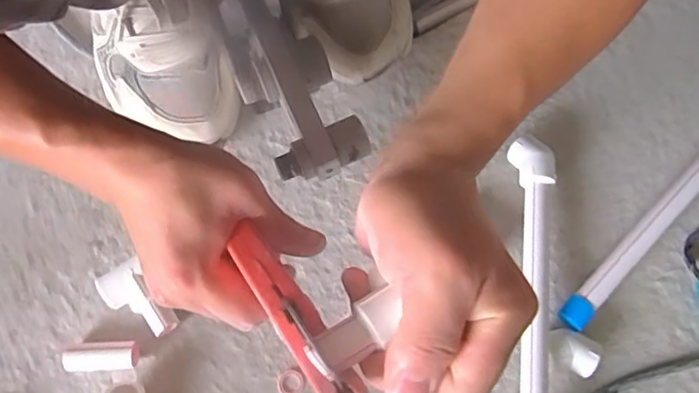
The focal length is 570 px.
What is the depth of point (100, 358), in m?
0.442
